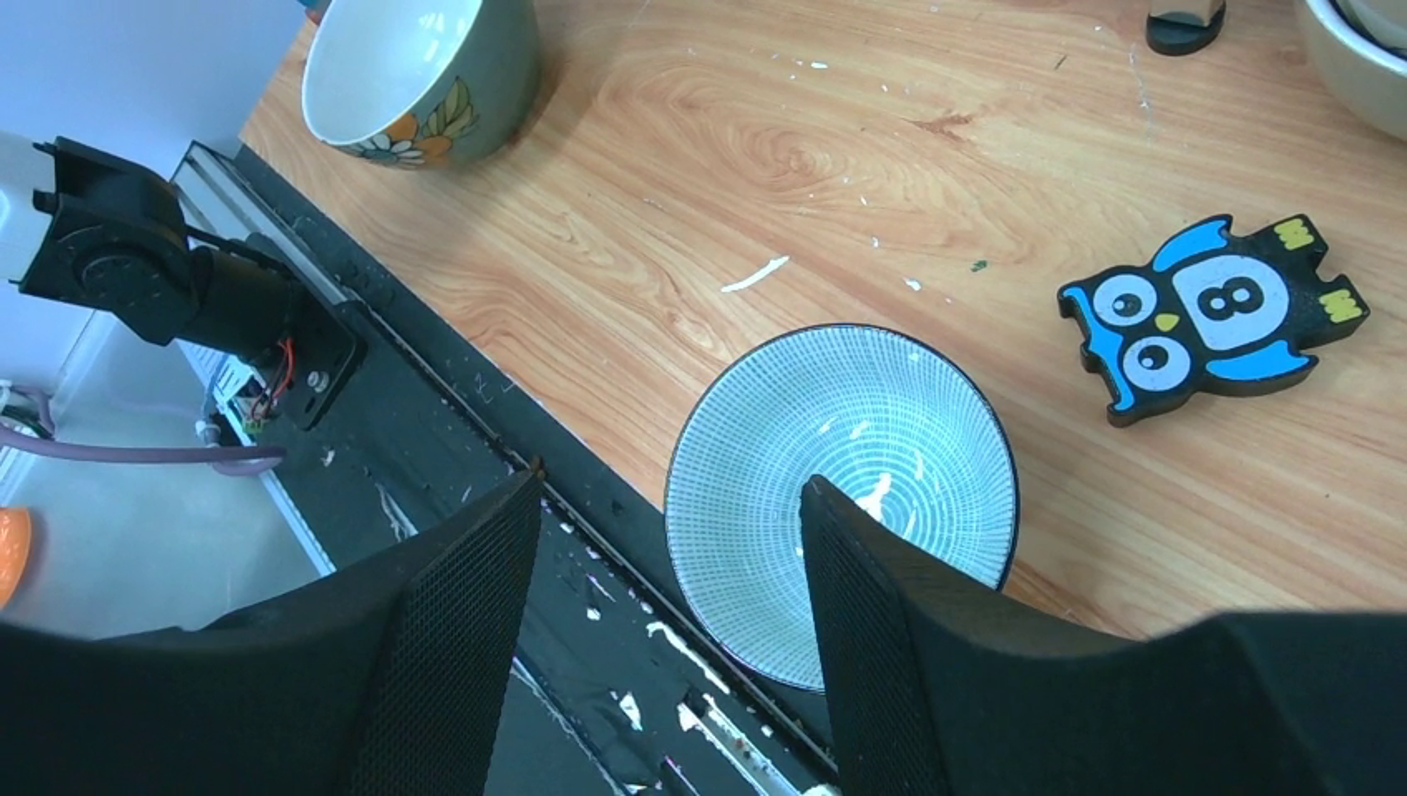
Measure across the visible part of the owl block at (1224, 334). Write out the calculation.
Physical size: about 5.4 cm
Edge pixels: (1179, 233), (1252, 395)
Size in the image = sqrt((1252 - 1179)^2 + (395 - 233)^2) = 178 px
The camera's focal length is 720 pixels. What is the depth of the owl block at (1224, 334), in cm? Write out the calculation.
Depth = focal length * physical size / size in the image = 720 * 5.4 / 178 = 21.8 cm
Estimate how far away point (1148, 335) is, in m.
0.220
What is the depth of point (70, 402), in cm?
66.0
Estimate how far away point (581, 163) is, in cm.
39.8
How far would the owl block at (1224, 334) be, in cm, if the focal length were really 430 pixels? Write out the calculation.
Depth = focal length * physical size / size in the image = 430 * 5.4 / 178 = 13.0 cm
